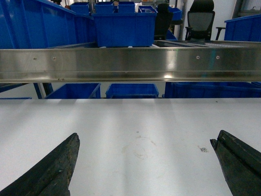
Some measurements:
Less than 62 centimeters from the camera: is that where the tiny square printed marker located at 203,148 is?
Yep.
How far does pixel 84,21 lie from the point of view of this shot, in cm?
90.5 centimeters.
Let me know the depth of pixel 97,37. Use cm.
92.1 centimeters.
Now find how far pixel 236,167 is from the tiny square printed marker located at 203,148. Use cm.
31.4 centimeters.
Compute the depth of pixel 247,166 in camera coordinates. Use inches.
3.0 inches.
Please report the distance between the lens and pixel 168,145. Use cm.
38.1 centimeters.
